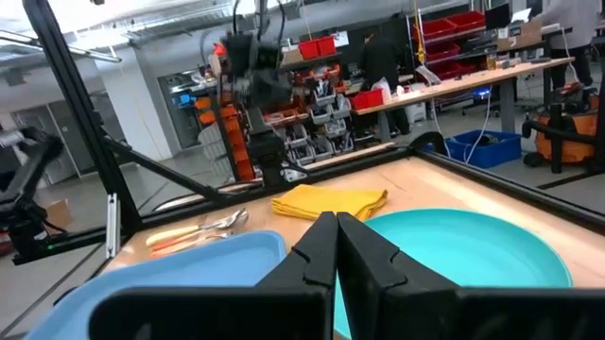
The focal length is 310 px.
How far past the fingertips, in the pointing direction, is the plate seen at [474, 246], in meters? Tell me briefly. Roughly 0.207 metres ahead of the tips.
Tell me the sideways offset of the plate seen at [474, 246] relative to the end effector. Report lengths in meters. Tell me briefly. About 0.188 metres right.
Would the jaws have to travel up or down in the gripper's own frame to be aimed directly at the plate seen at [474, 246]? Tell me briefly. Shift down.
